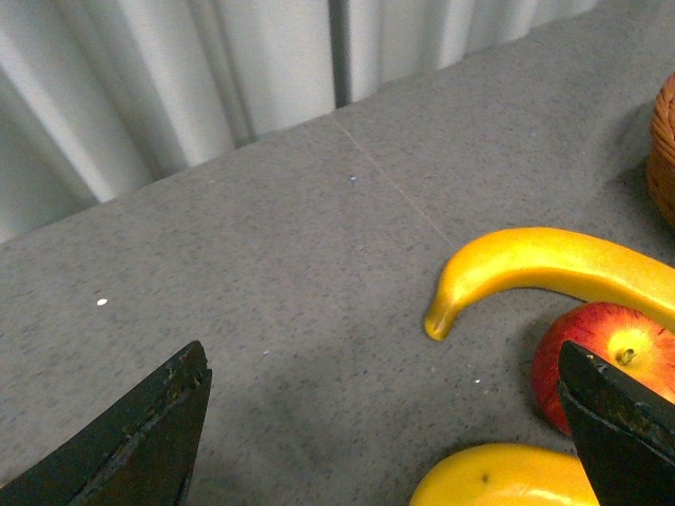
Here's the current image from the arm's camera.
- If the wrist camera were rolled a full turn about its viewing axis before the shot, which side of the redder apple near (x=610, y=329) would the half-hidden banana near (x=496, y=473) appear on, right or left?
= left
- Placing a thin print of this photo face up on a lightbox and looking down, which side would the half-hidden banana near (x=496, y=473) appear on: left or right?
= right
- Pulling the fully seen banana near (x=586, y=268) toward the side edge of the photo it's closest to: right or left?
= right
